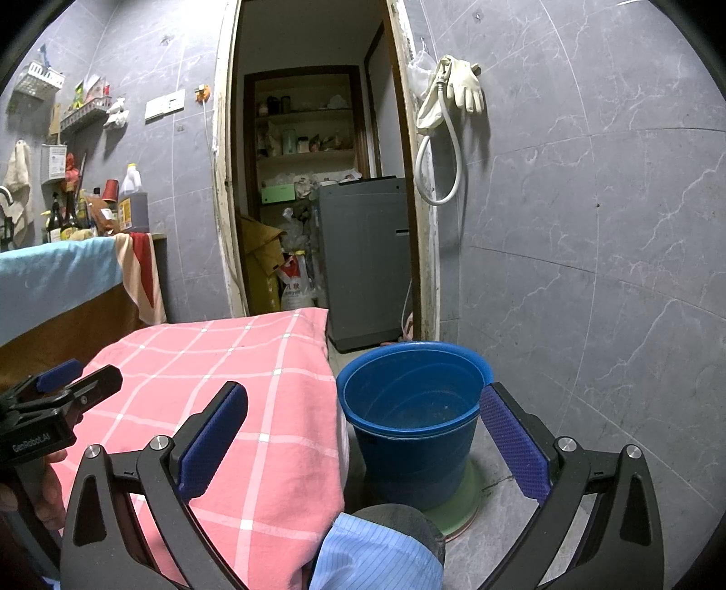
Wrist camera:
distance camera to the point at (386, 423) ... 23.2 inches
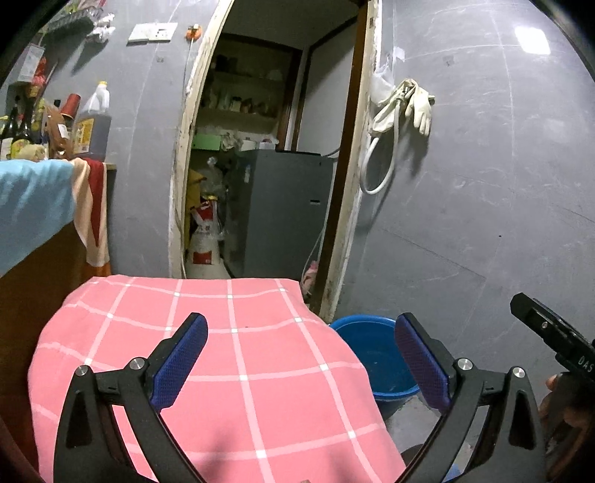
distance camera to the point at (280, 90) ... 69.4 inches
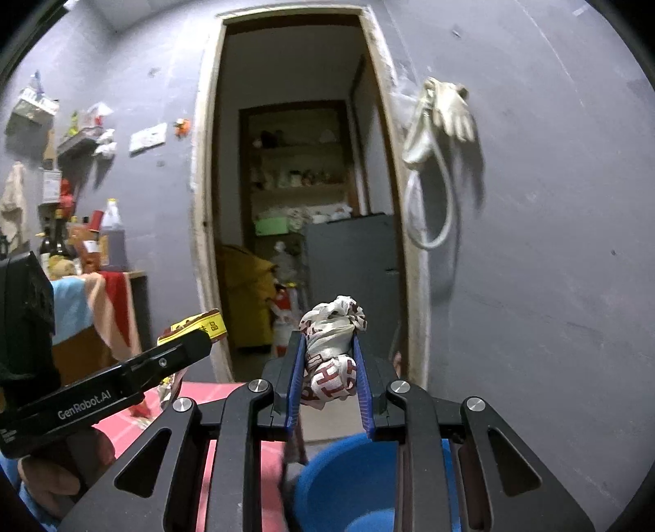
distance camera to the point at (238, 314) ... 66.2 inches
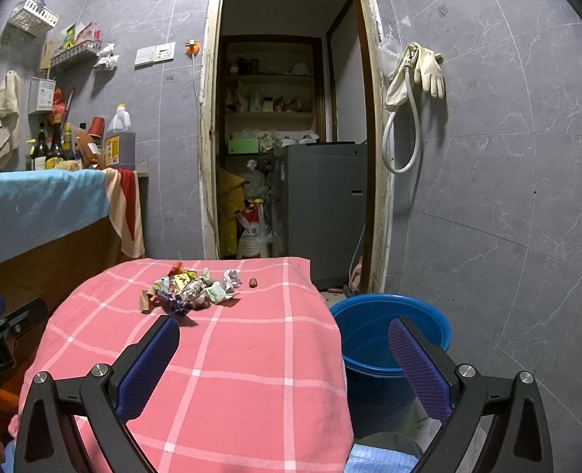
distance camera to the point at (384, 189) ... 38.9 inches
